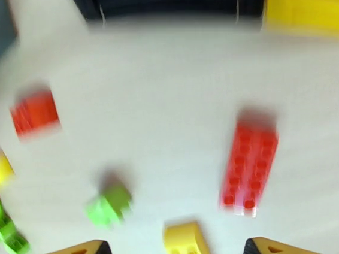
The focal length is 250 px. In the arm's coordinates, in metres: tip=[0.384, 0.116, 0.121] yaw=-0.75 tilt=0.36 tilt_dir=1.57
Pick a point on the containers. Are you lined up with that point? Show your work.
Containers: pixel (166, 5)
Going straight down, the gripper lands at: (211, 159)
Error right in the image: about -0.026 m
Error up in the image: about 0.110 m
Image right, in the arm's axes = (cos(yaw), sin(yaw)) = (cos(-0.75), sin(-0.75)) = (0.732, -0.682)
Image up, in the arm's axes = (-sin(yaw), cos(yaw)) = (0.682, 0.732)
Move = error right * image right + error up * image up = -0.026 * (0.732, -0.682) + 0.110 * (0.682, 0.732) = (0.056, 0.098) m
Target = tip + move = (0.384, 0.116) + (0.056, 0.098) = (0.440, 0.214) m
Length of the move = sqrt(0.056^2 + 0.098^2) = 0.113 m
Lined up (within 0.02 m)? 0.113 >= 0.02, so no
